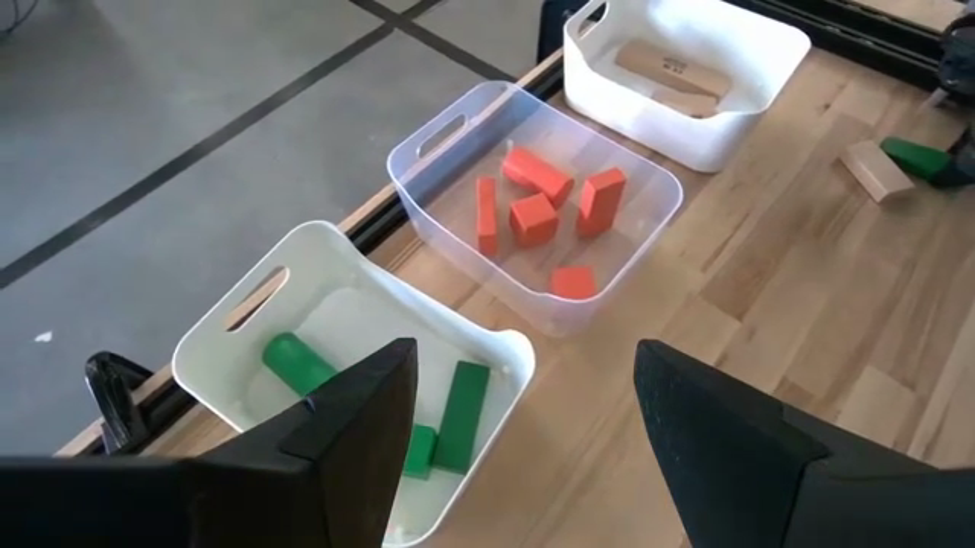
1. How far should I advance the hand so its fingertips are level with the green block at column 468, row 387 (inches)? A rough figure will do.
About 8 in, forward only.
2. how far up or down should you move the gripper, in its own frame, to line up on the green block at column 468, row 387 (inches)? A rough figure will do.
It's 5 in down.
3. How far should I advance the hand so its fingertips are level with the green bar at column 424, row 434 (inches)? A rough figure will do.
About 7 in, forward only.
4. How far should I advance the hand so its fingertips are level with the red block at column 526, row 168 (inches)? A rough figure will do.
About 14 in, forward only.
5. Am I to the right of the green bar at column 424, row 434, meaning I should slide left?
yes
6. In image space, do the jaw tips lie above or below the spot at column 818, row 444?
The jaw tips appear above the spot at column 818, row 444 in the photo.
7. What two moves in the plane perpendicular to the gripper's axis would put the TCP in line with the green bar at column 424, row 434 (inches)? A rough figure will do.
The gripper should go 2 in left and 6 in down.
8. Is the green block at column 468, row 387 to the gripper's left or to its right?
Left, as far as I can tell.
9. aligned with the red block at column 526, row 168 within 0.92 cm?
no
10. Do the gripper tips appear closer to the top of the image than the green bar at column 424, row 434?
Yes.
